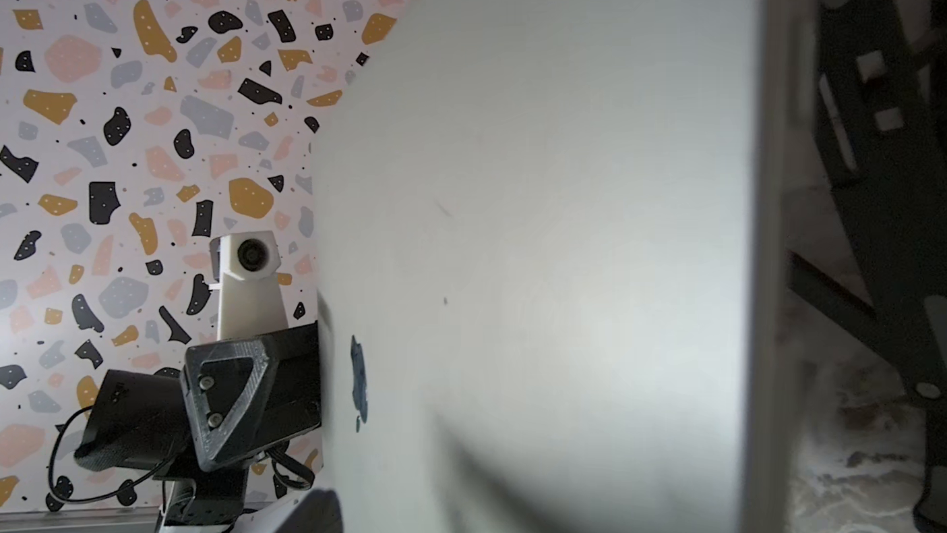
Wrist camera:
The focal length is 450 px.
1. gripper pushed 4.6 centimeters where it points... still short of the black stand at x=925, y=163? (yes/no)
yes
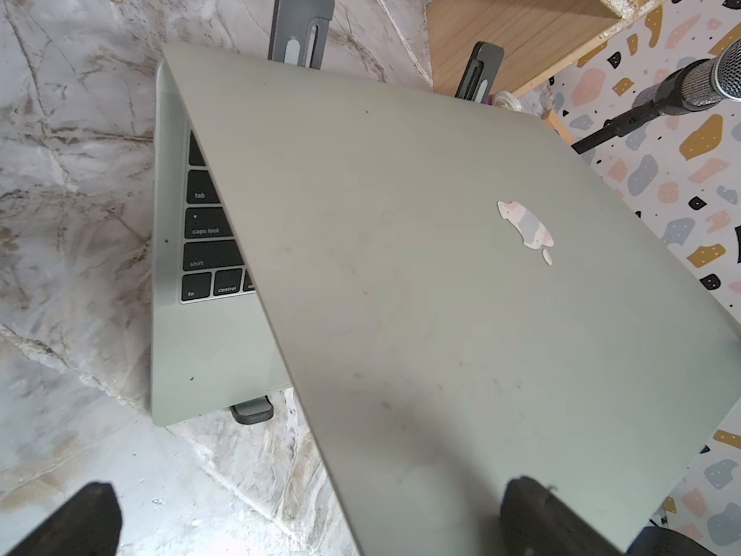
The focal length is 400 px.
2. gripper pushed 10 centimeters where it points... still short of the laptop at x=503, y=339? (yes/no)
no
